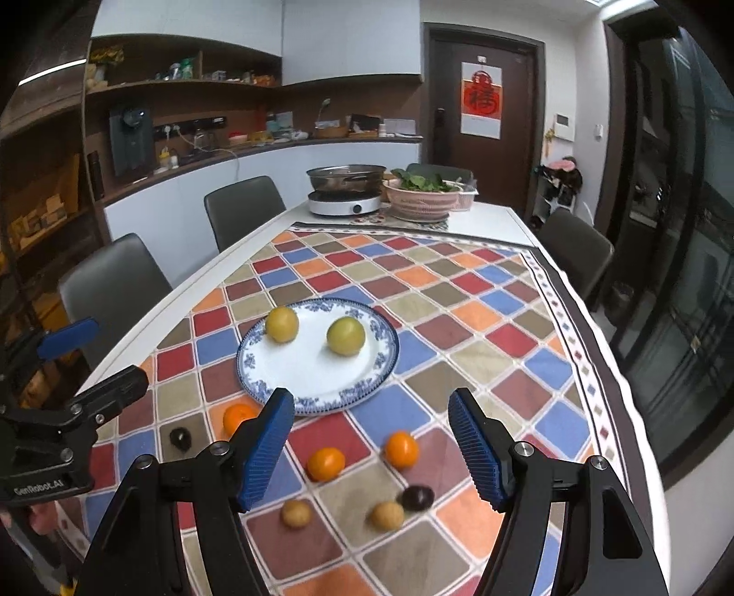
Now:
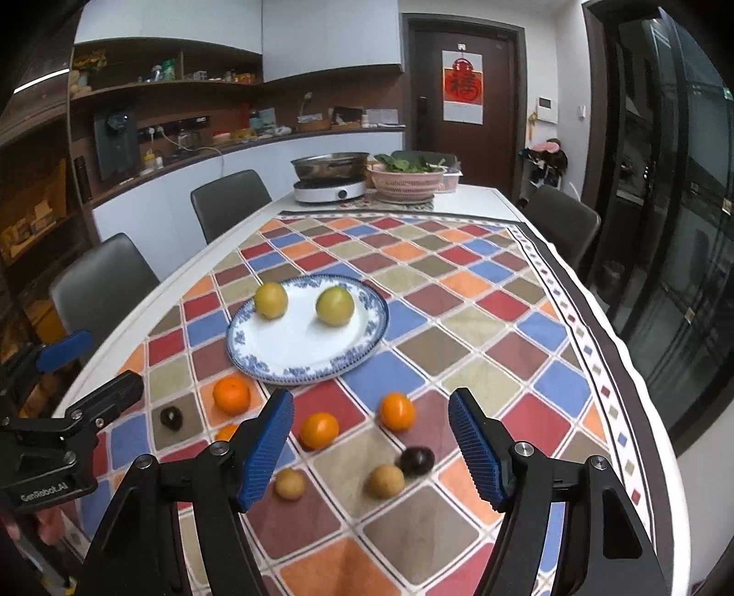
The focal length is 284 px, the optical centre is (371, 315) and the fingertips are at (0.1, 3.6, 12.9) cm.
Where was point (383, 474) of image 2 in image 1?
[384, 510]
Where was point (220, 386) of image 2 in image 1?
[230, 412]
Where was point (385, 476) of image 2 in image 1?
[386, 512]
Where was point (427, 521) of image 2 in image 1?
[423, 553]
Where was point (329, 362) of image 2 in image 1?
[338, 395]
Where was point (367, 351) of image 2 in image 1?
[376, 386]
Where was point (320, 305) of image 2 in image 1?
[331, 334]
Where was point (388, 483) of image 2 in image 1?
[388, 518]
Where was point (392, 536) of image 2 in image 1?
[389, 565]
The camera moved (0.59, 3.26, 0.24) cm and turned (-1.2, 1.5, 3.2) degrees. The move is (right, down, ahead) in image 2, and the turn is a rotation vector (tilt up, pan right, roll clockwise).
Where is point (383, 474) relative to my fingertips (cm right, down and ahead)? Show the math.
Same point in image 1: (384, 510)
Lens distortion: too large to triangulate
Estimated depth ≈ 19.1 cm
Right of the camera ≈ 0.9 cm
Down from the camera ≈ 12.0 cm
Offset = (right, down, depth) - fingertips = (0.9, 12.0, 19.1) - (0.1, 3.6, 12.9) = (0.8, 8.4, 6.2) cm
Between the fingers? no
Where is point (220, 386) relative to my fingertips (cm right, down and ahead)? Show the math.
Same point in image 1: (230, 412)
Lens distortion: too large to triangulate
Estimated depth ≈ 25.0 cm
Right of the camera ≈ -15.2 cm
Down from the camera ≈ 7.1 cm
Offset = (right, down, depth) - fingertips = (-15.2, 7.1, 25.0) - (0.1, 3.6, 12.9) = (-15.3, 3.5, 12.1) cm
Between the fingers? no
